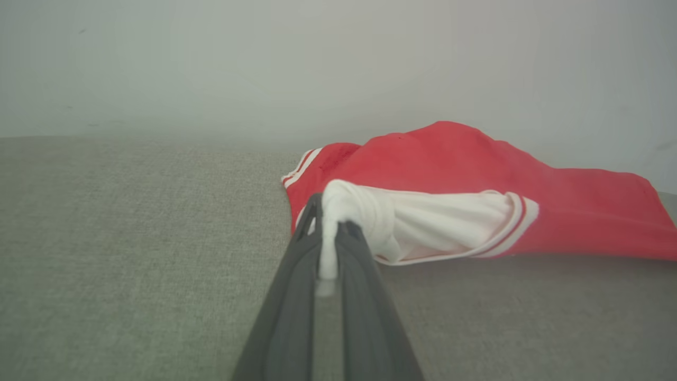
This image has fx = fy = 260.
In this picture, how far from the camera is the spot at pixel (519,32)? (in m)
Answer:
0.318 metres
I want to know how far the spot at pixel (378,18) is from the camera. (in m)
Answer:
0.314 metres
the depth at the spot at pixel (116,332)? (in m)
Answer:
0.132 metres
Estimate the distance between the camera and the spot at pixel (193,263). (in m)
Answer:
0.168 metres
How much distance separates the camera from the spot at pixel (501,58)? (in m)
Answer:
0.339 metres
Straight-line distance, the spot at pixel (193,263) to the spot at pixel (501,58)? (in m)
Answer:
0.418 metres
